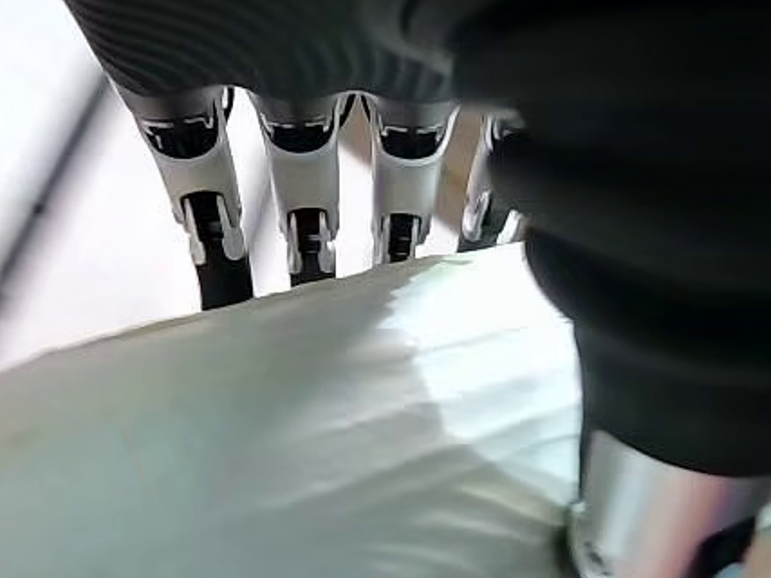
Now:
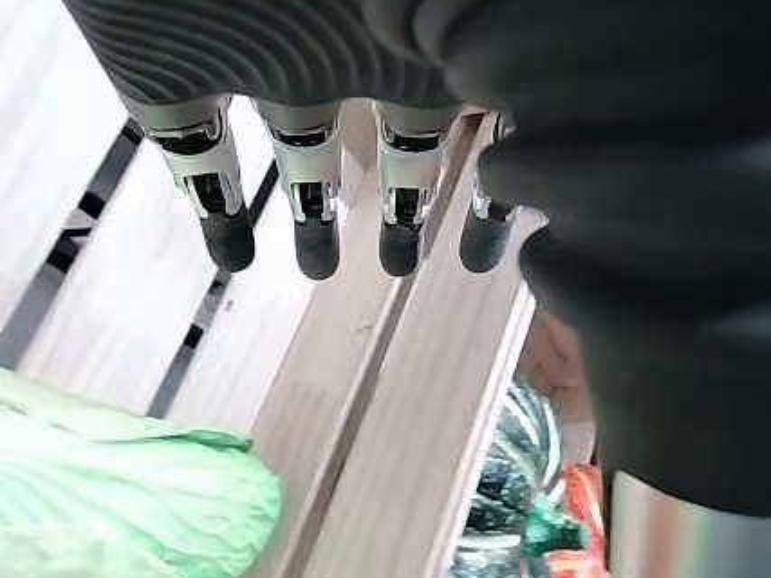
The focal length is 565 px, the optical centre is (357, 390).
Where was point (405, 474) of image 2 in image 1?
out of view
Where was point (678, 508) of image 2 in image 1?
on the gripper
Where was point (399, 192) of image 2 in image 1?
on the gripper
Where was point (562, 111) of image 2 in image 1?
on the gripper
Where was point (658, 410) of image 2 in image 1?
on the gripper
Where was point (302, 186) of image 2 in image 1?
on the gripper
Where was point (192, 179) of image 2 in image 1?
on the gripper
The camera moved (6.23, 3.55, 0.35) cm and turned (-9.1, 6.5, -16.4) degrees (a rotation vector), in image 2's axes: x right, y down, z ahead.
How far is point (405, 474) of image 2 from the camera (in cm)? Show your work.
In image 1: out of view, so can't triangulate
Estimated depth ≈ 26.5 cm
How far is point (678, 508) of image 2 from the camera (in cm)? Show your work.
In image 1: it moves with the camera, so can't triangulate
Estimated depth ≈ 5.7 cm
